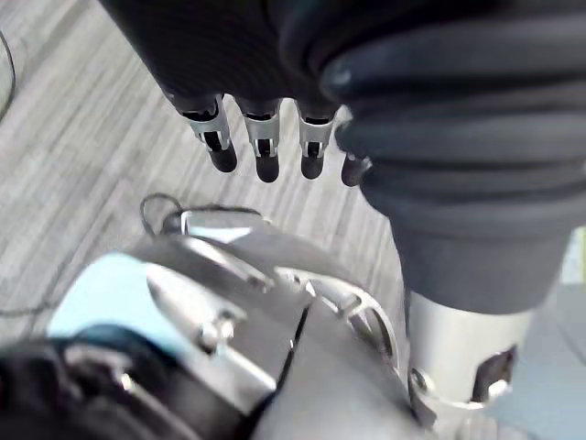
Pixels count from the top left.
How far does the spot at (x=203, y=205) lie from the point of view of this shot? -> About 57 cm from the camera.
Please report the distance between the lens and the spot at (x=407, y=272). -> I'd estimate 8 cm.
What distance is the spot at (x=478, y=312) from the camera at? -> Maybe 7 cm.
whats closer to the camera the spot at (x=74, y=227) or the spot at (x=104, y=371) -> It looks like the spot at (x=104, y=371) is nearer.
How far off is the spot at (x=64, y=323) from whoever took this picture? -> About 8 cm.
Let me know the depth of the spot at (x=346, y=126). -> Somewhere near 7 cm.
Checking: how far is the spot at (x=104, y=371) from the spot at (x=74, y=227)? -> Around 57 cm.
